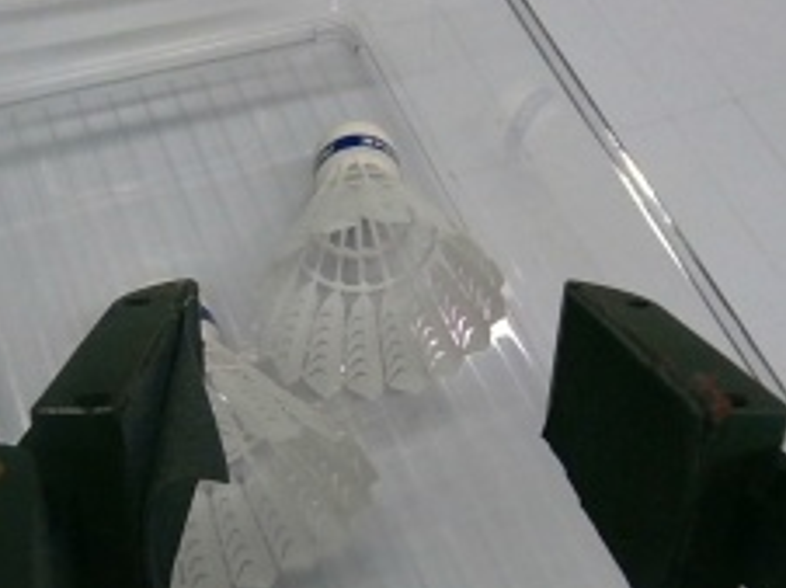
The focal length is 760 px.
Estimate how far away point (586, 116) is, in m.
0.27
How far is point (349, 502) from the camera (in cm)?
20.0
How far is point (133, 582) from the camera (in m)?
0.08
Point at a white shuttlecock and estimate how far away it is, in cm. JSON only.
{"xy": [384, 287], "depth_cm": 21.8}
